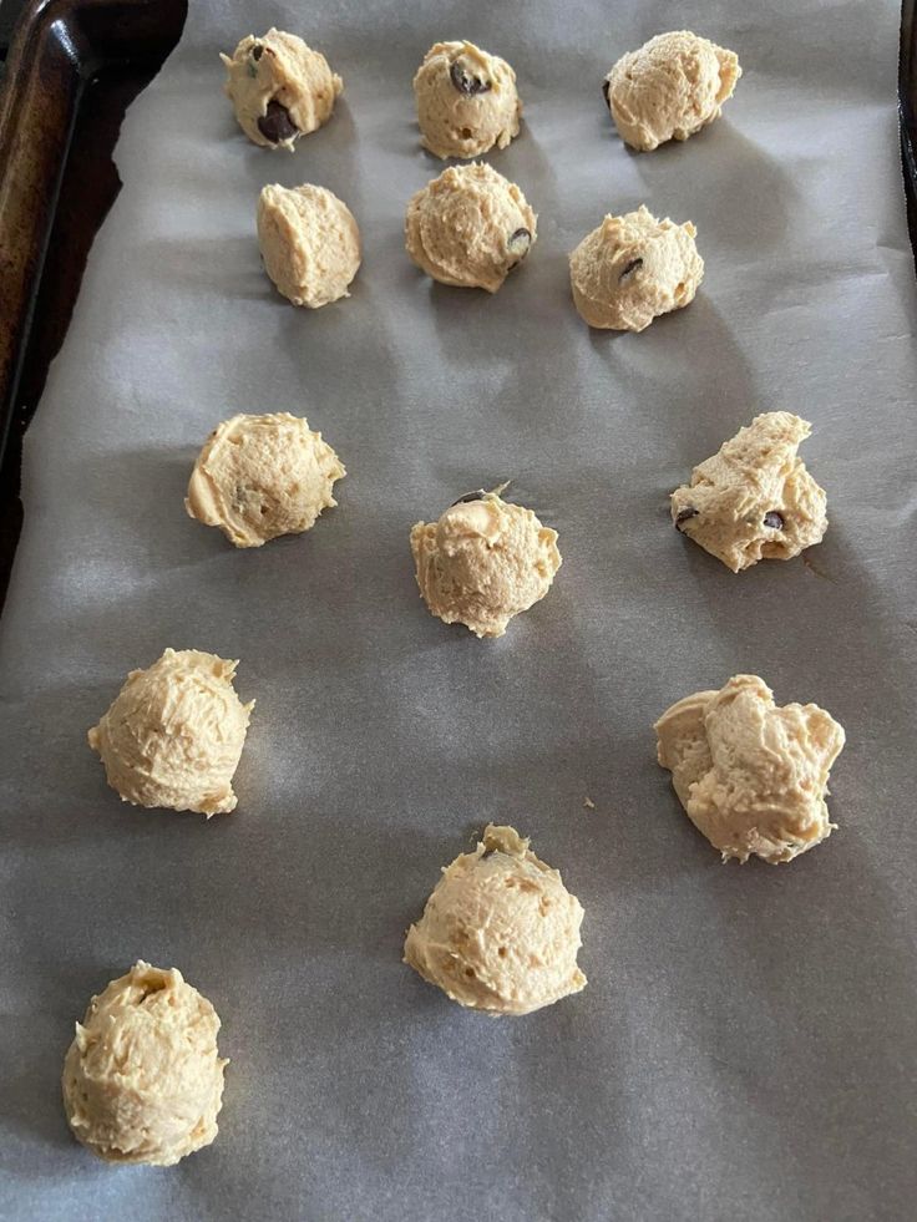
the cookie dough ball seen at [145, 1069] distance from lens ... 342 millimeters
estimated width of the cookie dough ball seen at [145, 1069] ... 34 millimeters
